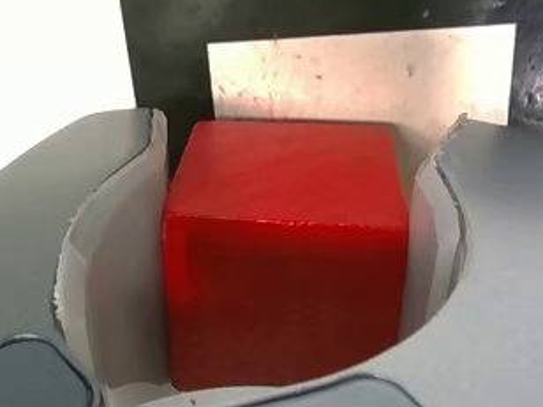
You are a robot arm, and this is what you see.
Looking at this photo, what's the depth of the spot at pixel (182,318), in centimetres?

Somewhere near 12.2 centimetres.

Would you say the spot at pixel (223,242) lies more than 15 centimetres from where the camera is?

no

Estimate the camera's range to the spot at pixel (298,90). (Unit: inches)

Around 5.9 inches.

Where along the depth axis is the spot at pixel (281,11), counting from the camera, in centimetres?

Roughly 14.2 centimetres from the viewpoint.

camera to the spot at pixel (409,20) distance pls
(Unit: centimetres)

Roughly 14.1 centimetres from the viewpoint.

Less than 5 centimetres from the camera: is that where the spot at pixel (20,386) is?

no

